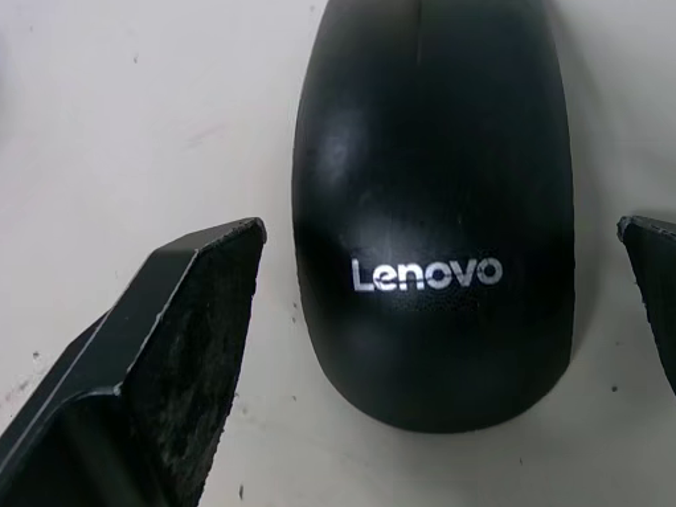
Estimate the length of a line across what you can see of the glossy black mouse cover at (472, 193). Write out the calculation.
Real size ≈ 5.2 cm
Endpoints: (292, 199), (571, 191)
Size in the image = √((571 − 292)² + (199 − 191)²) = 279 px
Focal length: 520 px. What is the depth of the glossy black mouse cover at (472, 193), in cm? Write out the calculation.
Depth = focal length × real size ÷ size in the image = 520 × 5.2 ÷ 279 = 9.7 cm
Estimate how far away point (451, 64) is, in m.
0.101
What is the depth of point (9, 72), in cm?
16.2
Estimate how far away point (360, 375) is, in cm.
9.2
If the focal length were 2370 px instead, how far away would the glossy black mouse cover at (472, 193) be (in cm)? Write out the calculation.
Depth = focal length × real size ÷ size in the image = 2370 × 5.2 ÷ 279 = 44.2 cm
